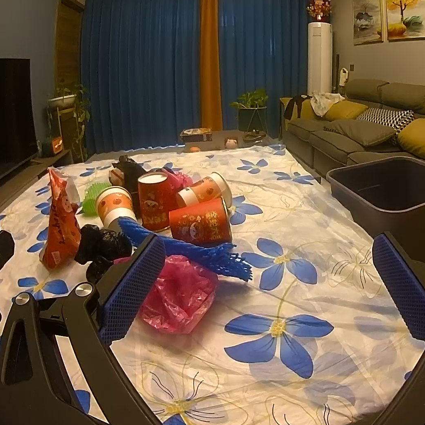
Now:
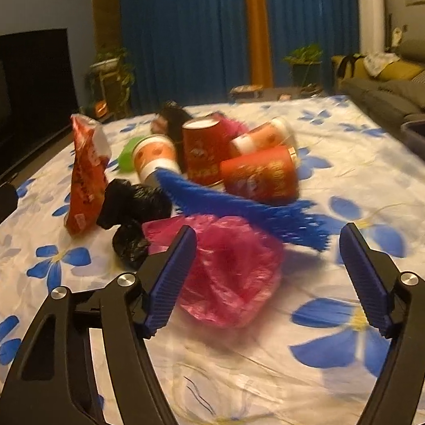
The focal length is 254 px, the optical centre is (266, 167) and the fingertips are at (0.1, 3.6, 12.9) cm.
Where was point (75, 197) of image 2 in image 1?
[51, 238]
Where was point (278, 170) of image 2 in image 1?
[213, 219]
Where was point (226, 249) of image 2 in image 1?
[173, 278]
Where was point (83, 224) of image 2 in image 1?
[58, 260]
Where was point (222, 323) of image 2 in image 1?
[173, 330]
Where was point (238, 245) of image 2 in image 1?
[181, 275]
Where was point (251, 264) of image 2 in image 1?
[191, 289]
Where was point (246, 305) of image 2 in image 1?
[189, 317]
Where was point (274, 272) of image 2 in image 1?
[209, 295]
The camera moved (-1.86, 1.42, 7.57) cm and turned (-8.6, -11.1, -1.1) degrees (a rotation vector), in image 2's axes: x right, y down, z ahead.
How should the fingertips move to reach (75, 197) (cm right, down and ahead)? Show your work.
In image 1: (51, 238)
Lens distortion: too large to triangulate
Depth by eye: about 24.6 cm
Right of the camera: about -23.5 cm
Down from the camera: about 3.8 cm
Offset = (right, down, depth) - fingertips = (-23.5, 3.8, 24.6) - (0.1, 3.6, 12.9) = (-23.6, 0.2, 11.7) cm
Between the fingers? no
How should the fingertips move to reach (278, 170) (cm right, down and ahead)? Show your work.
In image 1: (213, 219)
Lens distortion: too large to triangulate
Depth by eye: about 28.4 cm
Right of the camera = (x - centre x) * depth / focal length = (278 - 266) * 28.4 / 254 = 1.3 cm
Down from the camera = (y - centre y) * depth / focal length = (170 - 167) * 28.4 / 254 = 0.3 cm
Offset = (right, down, depth) - fingertips = (1.3, 0.3, 28.4) - (0.1, 3.6, 12.9) = (1.2, -3.3, 15.5) cm
Between the fingers? no
